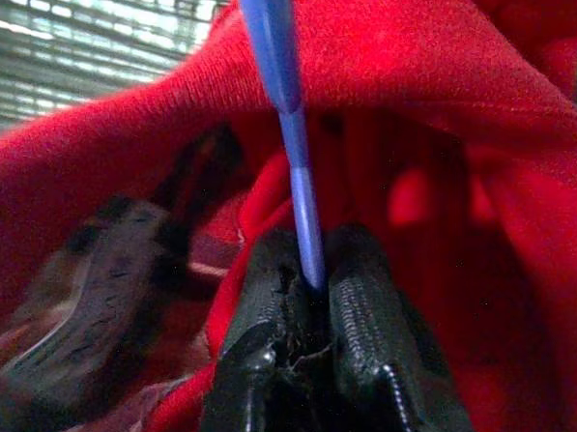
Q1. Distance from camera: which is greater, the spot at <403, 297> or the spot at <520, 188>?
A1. spot at <520, 188>

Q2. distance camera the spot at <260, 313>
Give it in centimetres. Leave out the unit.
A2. 6.5

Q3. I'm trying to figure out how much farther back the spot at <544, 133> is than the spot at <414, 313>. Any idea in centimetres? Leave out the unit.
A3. 2.7

